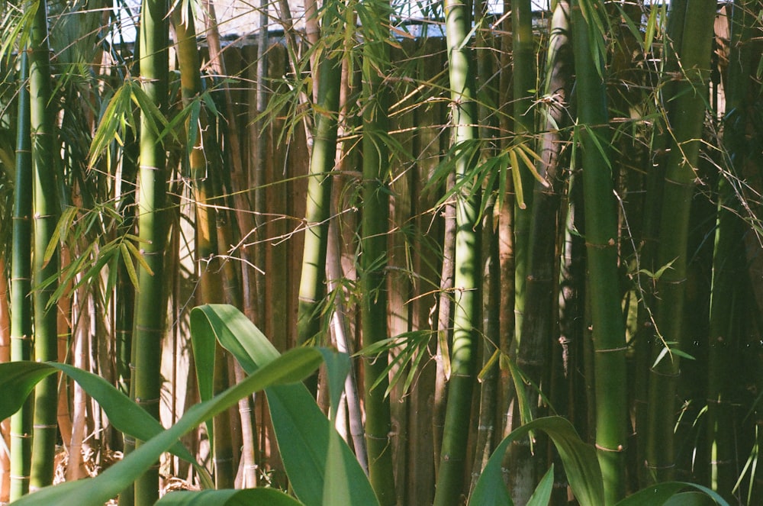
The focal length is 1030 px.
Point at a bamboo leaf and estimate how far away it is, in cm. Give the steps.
Pixel: (516, 180)
Opposite edges: (511, 149), (522, 208)
Apparent span = sqrt((522 - 511)**2 + (208 - 149)**2) = 60 px
Actual span ~ 14.2 cm
Distance = focal length * actual span / apparent span = 1030 * 14.2 / 60 = 243.8 cm
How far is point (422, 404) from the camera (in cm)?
402.0
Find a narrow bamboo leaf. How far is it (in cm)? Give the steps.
Pixel: (111, 121)
Opposite edges: (88, 166), (132, 81)
Apparent span = sqrt((132 - 88)**2 + (166 - 81)**2) = 96 px
Actual span ~ 25.7 cm
Distance = focal length * actual span / apparent span = 1030 * 25.7 / 96 = 275.7 cm
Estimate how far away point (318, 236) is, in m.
2.892
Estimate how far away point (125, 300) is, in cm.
413.3
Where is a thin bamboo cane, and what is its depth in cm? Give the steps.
Pixel: (206, 230)
Opposite edges: (179, 8), (229, 485)
Apparent span = sqrt((229 - 179)**2 + (485 - 8)**2) = 480 px
Actual span ~ 164.4 cm
Distance = focal length * actual span / apparent span = 1030 * 164.4 / 480 = 352.8 cm
